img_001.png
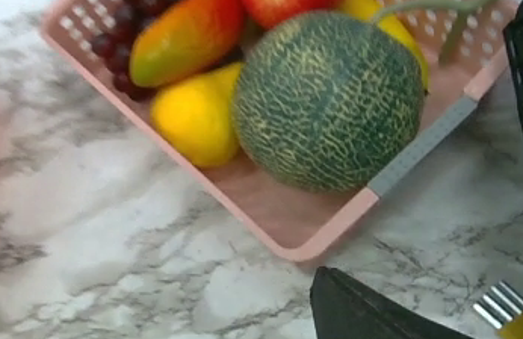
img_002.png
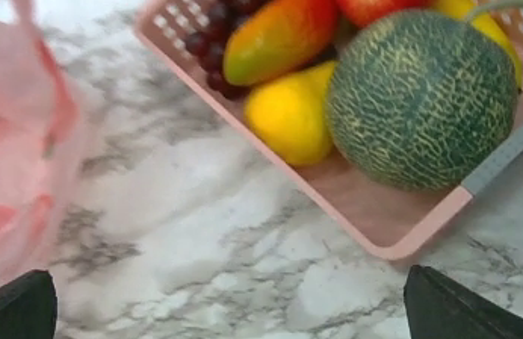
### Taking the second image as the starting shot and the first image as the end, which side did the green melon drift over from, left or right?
right

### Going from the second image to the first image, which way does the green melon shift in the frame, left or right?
left

